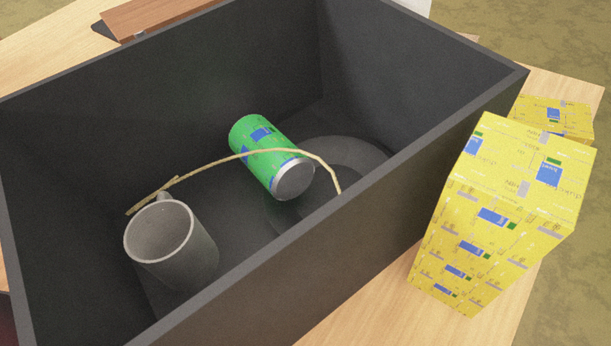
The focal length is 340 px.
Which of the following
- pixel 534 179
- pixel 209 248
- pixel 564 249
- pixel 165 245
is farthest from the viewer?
pixel 564 249

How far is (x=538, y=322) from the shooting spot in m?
1.015

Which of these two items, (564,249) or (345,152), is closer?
(345,152)

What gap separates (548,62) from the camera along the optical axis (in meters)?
1.678

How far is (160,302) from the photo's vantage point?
0.422 m

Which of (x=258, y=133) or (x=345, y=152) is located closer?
(x=258, y=133)

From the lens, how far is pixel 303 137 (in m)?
0.558

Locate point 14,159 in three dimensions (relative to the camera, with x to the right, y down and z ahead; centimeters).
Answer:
(-26.3, -1.2, 31.5)

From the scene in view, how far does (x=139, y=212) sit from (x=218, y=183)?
143 millimetres

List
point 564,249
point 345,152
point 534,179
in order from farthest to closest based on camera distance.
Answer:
1. point 564,249
2. point 345,152
3. point 534,179

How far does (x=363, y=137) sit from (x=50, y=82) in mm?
399

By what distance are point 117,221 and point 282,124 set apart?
288mm

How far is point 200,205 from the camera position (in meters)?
0.500

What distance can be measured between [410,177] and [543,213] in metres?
0.090

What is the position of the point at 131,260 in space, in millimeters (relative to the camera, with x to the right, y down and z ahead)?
(-230, 116, 459)

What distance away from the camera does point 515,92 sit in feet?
0.968

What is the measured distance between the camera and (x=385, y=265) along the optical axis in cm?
41.2

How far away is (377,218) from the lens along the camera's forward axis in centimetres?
28.5

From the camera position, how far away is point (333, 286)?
13.16 inches

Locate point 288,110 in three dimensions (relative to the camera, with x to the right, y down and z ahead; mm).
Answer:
(-28, -105, 576)

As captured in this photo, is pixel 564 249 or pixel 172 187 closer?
pixel 172 187

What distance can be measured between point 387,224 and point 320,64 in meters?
0.330

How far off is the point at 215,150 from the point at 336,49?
0.235m
